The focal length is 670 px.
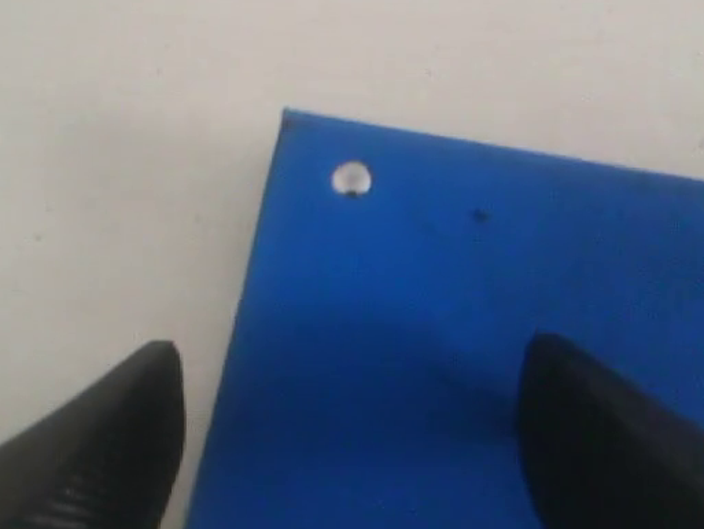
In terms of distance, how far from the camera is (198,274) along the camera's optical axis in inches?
6.25

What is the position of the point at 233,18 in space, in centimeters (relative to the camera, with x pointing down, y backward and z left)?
(-6.6, -18.0, 3.2)

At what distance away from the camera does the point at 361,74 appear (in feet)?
0.574

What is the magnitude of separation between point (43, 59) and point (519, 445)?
150 millimetres

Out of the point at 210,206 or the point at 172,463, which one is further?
the point at 210,206

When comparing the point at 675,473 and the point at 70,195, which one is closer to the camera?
the point at 675,473

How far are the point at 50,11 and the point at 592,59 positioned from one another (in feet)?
0.473

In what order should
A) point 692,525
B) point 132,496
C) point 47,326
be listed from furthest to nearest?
1. point 47,326
2. point 132,496
3. point 692,525

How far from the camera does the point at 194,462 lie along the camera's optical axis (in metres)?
0.146

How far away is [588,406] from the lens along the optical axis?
96mm

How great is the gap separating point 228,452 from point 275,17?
114mm

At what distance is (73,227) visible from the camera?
0.534 ft

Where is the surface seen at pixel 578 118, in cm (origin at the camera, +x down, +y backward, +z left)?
(-3.7, -17.0, -5.7)

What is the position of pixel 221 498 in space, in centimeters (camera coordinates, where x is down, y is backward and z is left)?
(4.3, -12.6, 2.4)

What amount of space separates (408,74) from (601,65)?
0.050 metres

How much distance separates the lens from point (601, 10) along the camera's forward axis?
180mm

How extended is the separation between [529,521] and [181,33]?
0.143m

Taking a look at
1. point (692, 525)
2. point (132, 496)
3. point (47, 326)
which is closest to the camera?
point (692, 525)

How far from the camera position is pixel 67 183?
0.545 feet

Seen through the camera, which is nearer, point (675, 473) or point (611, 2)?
point (675, 473)

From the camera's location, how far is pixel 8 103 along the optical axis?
0.568 ft

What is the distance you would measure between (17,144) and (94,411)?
0.105m

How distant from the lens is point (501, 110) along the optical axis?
0.171 meters
